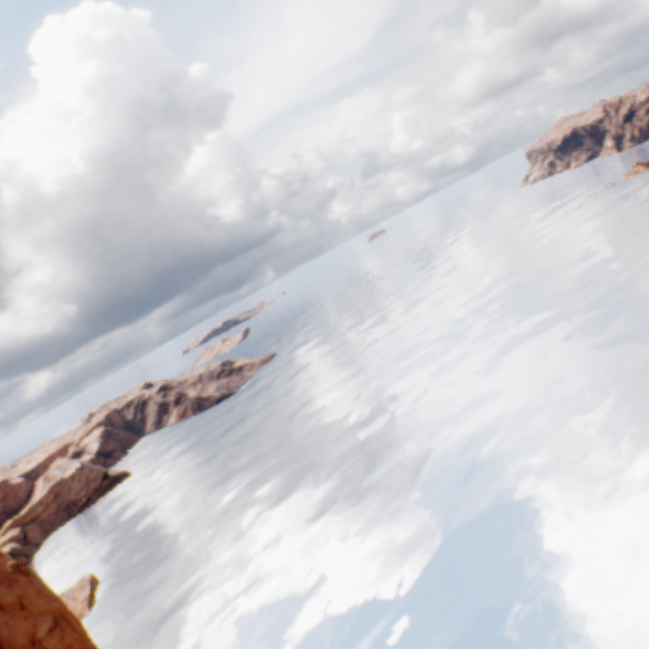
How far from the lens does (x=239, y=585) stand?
6099cm

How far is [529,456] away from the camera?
2041 inches

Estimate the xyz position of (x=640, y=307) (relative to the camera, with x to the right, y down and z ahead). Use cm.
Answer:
(3542, -217, 6526)

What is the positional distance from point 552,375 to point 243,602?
1411 inches

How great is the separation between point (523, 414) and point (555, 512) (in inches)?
633

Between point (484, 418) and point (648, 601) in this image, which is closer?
point (648, 601)

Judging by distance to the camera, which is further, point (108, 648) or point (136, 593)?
point (136, 593)

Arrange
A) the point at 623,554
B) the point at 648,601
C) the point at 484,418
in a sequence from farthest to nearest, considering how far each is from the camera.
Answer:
1. the point at 484,418
2. the point at 623,554
3. the point at 648,601

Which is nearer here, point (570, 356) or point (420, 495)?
point (420, 495)

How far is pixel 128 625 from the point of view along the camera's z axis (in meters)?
67.0

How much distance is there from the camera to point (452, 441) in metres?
62.4

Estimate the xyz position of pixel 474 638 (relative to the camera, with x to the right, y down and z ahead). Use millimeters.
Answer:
(9020, 17699, 38317)

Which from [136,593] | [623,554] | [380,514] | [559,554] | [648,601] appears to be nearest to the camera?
[648,601]

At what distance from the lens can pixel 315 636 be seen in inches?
1868

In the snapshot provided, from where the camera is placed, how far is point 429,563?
1852 inches

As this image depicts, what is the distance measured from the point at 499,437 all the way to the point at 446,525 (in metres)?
11.4

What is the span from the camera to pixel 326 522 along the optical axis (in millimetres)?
62444

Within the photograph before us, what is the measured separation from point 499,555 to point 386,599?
8.79 meters

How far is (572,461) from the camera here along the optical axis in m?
47.7

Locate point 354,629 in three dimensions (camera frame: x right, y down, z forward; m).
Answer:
(2.40, 20.14, 45.61)

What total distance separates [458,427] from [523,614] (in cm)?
2762

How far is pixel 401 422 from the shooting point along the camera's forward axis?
74.5m

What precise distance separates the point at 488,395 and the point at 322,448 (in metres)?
24.3
